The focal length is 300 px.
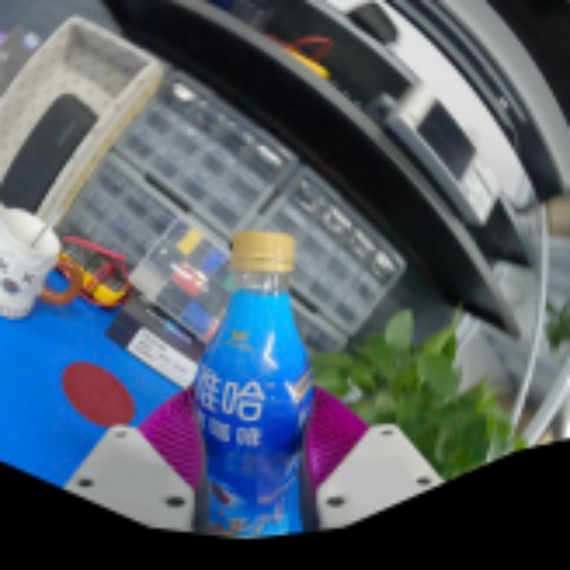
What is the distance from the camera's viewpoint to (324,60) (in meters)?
0.554

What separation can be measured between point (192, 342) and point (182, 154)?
30.6 centimetres

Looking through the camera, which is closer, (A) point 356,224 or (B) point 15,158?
(B) point 15,158

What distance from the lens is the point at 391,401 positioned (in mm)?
352

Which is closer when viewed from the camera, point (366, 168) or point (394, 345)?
point (394, 345)

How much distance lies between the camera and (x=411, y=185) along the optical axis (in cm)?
40.7

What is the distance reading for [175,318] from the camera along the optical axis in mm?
445

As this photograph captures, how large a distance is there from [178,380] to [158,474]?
1.173ft

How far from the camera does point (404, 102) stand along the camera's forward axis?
34.3cm

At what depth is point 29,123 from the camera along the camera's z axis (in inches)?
13.74

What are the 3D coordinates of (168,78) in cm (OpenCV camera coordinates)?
(-19.2, -35.5, 40.4)

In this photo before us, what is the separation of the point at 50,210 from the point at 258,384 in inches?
17.97

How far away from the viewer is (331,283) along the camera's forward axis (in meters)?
0.553

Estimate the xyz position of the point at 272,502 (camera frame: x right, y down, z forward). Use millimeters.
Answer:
(-2, 100, 112)

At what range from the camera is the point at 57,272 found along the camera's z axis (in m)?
0.362

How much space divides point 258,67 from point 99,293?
416 millimetres

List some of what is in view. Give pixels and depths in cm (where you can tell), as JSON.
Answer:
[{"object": "white mug", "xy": [19, 258], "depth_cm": 19.6}, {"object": "blue plastic bottle", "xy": [255, 397], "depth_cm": 10.2}, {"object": "green leafy plant", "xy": [450, 397], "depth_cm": 36.9}, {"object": "clear compartment box", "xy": [234, 182]}]

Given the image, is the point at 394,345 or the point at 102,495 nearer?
the point at 102,495
